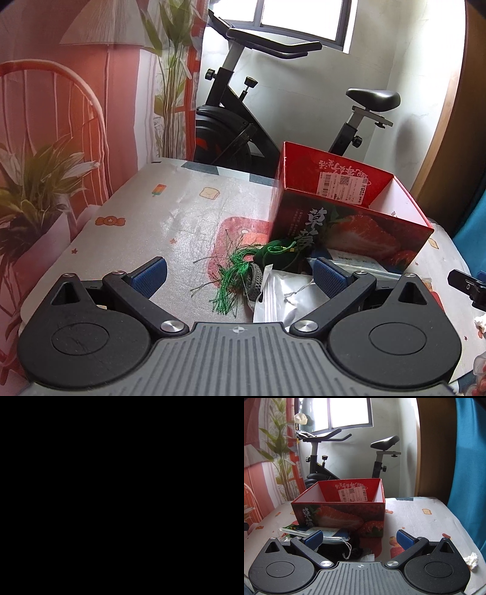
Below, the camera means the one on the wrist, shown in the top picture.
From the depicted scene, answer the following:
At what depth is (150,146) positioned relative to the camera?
22.88 inches

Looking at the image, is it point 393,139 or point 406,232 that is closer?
point 406,232

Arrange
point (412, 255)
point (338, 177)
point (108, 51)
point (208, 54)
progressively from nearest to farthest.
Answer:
point (108, 51) → point (412, 255) → point (338, 177) → point (208, 54)

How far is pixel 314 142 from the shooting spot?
121.3cm

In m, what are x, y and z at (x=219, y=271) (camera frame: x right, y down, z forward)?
(-0.031, 0.104, 0.345)

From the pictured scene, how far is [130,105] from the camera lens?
42.9cm

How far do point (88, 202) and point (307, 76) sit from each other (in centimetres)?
114.1

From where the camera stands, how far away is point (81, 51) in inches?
8.86

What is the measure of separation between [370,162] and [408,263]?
36.57 inches

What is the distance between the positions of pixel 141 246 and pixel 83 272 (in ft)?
0.370

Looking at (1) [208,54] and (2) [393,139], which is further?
(1) [208,54]

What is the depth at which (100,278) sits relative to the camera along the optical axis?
0.287 meters

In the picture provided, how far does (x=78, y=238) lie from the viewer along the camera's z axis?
1.099ft

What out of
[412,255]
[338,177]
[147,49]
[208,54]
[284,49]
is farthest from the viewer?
[208,54]

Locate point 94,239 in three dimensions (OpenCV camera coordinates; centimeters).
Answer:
(-25.8, 6.1, 34.1)

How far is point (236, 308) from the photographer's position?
0.296 metres

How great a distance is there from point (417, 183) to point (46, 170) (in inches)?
40.40

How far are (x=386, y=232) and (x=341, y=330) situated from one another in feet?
1.147

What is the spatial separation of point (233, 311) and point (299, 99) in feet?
3.709

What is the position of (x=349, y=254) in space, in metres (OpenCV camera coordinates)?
(0.189, 0.084, 0.351)

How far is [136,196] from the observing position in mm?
460

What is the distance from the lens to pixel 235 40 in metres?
0.715
